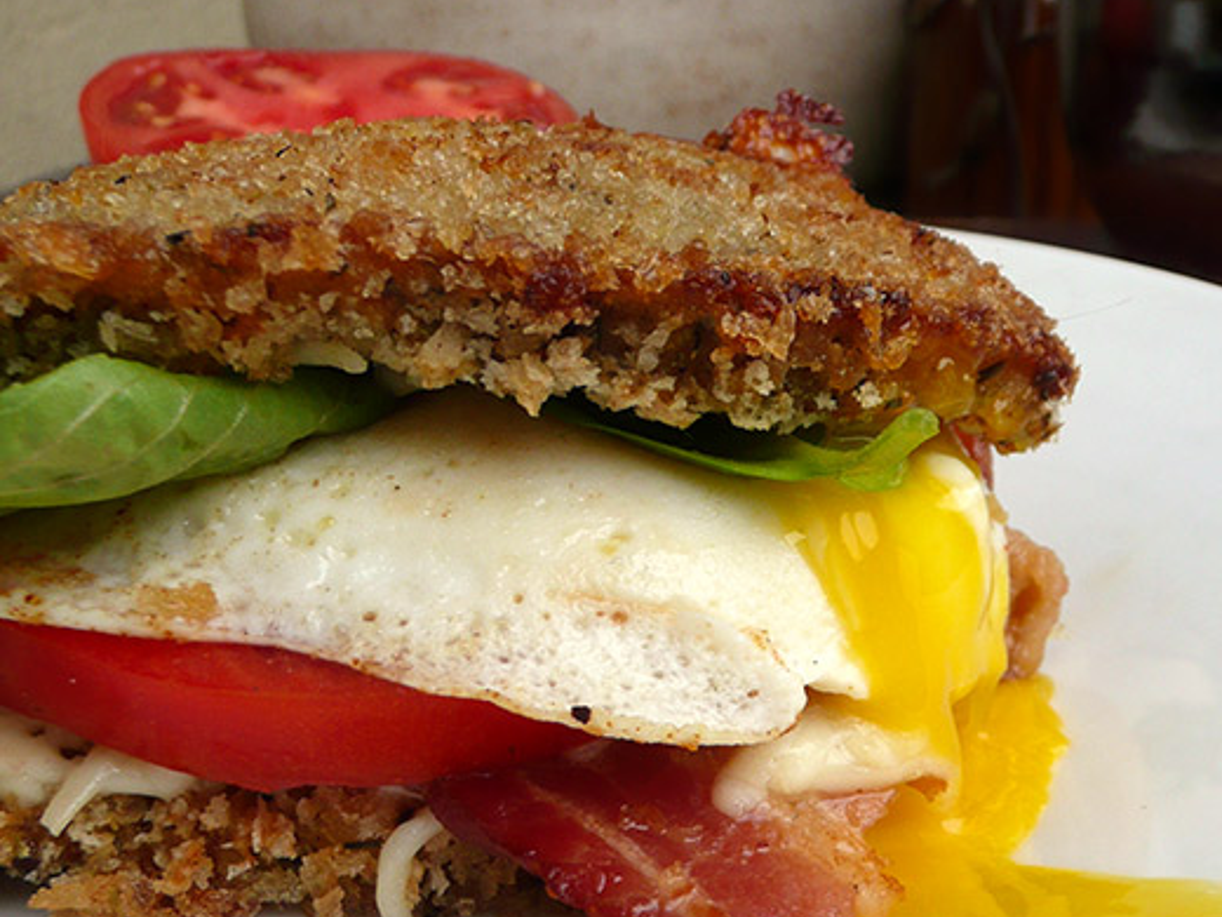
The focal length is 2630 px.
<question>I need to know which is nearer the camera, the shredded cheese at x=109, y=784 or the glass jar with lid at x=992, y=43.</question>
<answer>the shredded cheese</answer>
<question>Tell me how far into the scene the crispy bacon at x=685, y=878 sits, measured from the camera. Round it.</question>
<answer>approx. 25 cm</answer>
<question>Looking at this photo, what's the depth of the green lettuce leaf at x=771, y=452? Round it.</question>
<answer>approx. 26 cm</answer>
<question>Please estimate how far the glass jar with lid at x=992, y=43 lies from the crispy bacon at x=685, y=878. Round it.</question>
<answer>approx. 32 cm</answer>
